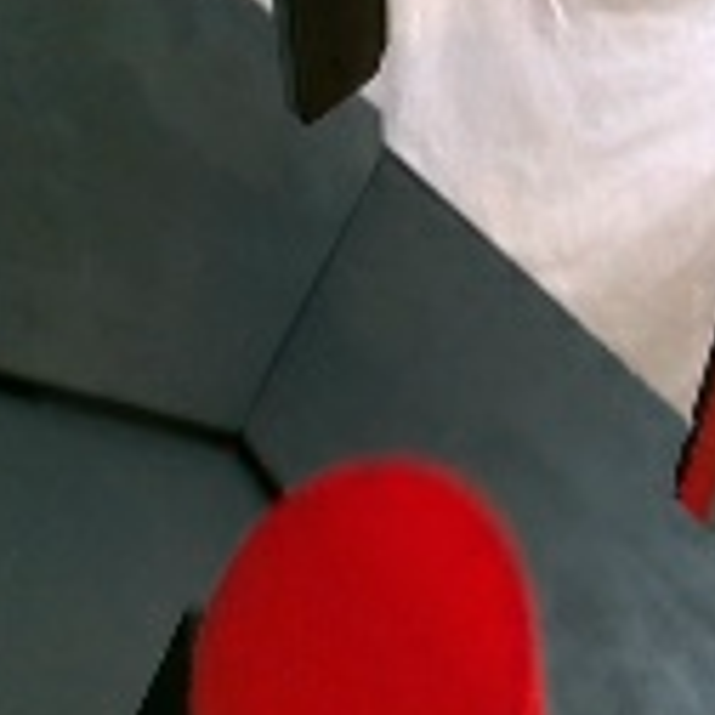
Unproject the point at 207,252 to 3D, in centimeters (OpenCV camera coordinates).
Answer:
(-8.0, -4.2, 49.4)

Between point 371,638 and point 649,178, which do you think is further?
point 649,178

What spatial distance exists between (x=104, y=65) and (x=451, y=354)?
0.719 feet

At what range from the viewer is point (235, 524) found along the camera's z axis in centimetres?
43.8

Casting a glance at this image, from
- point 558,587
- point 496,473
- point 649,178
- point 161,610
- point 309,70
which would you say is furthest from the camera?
point 649,178

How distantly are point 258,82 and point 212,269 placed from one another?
101 mm

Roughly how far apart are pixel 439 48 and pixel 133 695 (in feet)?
1.946

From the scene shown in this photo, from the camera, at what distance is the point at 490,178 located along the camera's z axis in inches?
28.76

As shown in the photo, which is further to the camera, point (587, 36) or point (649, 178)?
point (587, 36)

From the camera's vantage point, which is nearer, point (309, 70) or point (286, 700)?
point (286, 700)

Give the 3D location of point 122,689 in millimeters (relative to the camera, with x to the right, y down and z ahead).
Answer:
(-76, 81, 294)

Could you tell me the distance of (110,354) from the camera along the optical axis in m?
0.435

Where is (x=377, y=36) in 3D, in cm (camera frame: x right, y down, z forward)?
(0.4, -4.1, 15.5)

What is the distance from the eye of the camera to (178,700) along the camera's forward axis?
0.189 meters

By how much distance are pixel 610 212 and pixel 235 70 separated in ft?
0.938

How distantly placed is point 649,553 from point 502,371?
0.398ft

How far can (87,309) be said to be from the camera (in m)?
0.428

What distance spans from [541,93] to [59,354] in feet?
1.487

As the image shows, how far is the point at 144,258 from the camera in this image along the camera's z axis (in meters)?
0.459

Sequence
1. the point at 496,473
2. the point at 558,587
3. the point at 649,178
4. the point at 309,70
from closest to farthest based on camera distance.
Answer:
1. the point at 309,70
2. the point at 558,587
3. the point at 496,473
4. the point at 649,178

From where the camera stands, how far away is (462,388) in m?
0.510

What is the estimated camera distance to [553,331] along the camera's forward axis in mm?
533

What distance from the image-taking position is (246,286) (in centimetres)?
51.6
